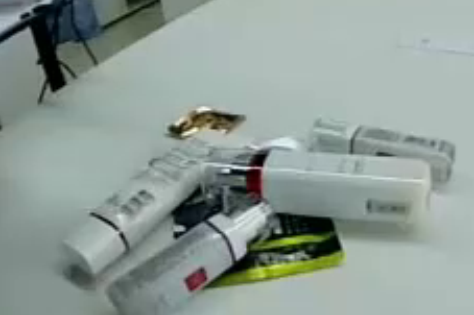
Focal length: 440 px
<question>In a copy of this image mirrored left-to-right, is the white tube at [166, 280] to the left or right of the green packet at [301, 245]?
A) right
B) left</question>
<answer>A</answer>
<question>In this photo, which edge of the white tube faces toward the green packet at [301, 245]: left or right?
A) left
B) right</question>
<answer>B</answer>
